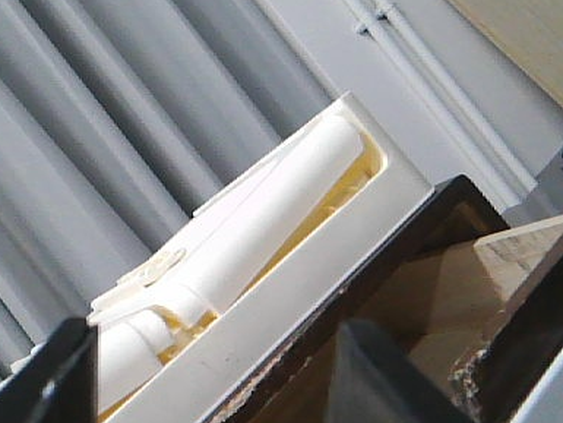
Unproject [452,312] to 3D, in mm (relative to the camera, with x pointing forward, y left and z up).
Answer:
(433, -98, -57)

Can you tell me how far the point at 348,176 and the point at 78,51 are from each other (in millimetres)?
665

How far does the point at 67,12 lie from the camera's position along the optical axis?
0.925m

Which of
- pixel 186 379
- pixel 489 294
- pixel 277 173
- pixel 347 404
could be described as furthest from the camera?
pixel 489 294

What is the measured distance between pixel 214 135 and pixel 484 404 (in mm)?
816

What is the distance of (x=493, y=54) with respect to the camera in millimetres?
1277

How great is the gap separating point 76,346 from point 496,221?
0.339 meters

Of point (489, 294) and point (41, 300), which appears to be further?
point (41, 300)

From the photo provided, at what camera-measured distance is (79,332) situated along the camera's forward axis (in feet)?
0.333

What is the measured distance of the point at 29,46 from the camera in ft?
2.880

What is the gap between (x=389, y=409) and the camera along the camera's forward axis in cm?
8.9

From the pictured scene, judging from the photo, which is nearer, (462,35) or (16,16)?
(16,16)

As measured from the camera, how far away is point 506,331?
245mm

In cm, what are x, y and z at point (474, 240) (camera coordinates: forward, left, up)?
(40.1, -10.3, -1.5)

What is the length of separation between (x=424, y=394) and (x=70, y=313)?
785 mm

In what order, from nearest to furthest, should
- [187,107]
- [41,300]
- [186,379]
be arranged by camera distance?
[186,379] < [41,300] < [187,107]

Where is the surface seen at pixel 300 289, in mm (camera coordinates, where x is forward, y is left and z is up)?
(344, -9, -36)

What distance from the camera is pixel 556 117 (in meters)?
1.293

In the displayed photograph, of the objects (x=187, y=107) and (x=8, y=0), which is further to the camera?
(x=187, y=107)

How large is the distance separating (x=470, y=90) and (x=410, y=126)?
5.97 inches

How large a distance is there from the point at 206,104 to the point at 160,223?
0.684 ft

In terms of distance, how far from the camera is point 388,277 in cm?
35.7

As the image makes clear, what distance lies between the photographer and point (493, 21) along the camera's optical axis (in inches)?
50.11
